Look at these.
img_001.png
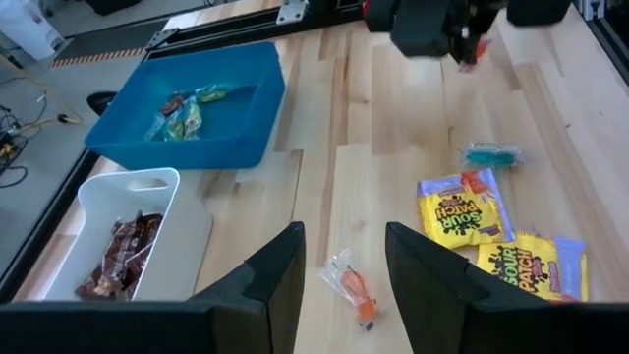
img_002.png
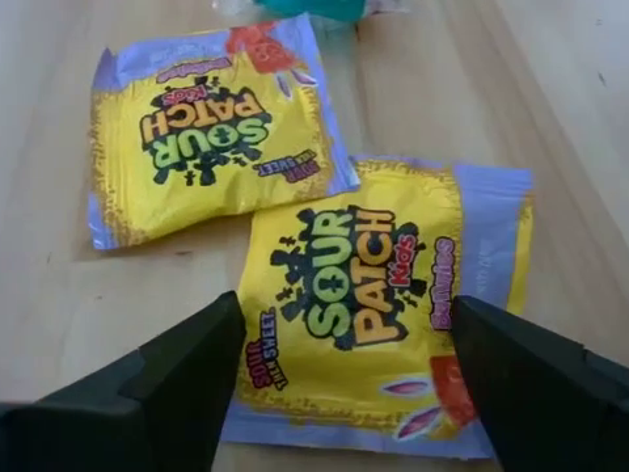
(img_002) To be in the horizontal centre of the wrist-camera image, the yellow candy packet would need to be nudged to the right.
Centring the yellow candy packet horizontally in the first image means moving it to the left.
